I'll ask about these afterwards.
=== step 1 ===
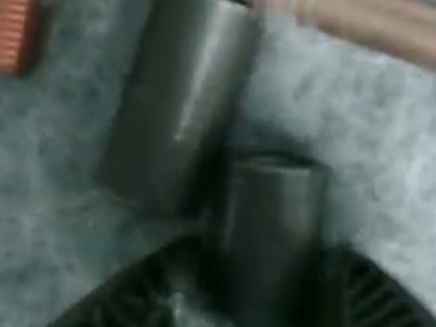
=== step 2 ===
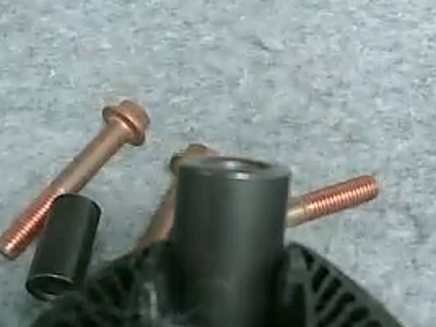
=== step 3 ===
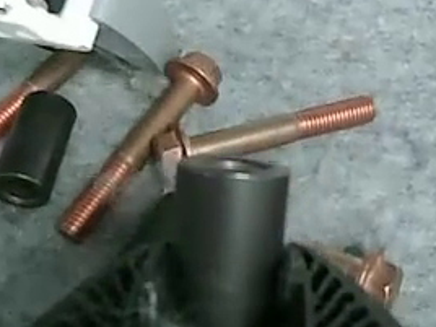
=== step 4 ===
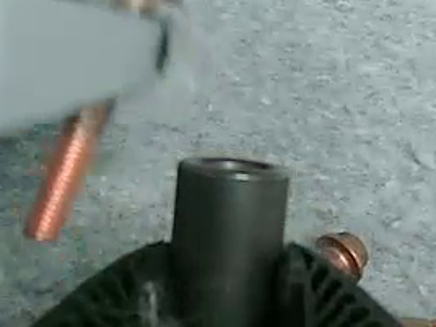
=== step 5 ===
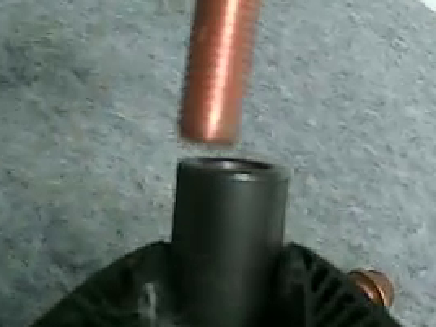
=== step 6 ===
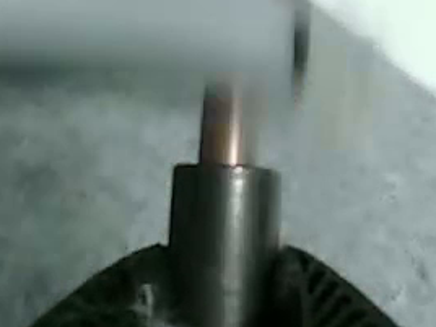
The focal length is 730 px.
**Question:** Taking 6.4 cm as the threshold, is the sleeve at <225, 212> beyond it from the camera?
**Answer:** Yes.

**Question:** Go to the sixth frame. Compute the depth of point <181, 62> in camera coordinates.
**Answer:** Approx. 8.3 cm.

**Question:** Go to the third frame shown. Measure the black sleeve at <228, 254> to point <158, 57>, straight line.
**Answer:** Approx. 13.1 cm.

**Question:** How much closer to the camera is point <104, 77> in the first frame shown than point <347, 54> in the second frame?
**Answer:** 19.9 cm.

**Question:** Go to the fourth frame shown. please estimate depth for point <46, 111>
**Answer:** Approx. 12.0 cm.

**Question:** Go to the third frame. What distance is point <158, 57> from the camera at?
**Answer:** Approx. 24.0 cm.

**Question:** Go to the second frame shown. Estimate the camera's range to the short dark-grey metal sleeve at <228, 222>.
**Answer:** Approx. 12.1 cm.

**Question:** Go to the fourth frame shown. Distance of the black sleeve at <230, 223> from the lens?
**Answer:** Approx. 12.1 cm.

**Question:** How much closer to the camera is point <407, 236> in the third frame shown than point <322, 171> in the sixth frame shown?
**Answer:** 15.0 cm.

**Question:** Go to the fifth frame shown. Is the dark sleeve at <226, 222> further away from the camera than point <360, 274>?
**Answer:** No.

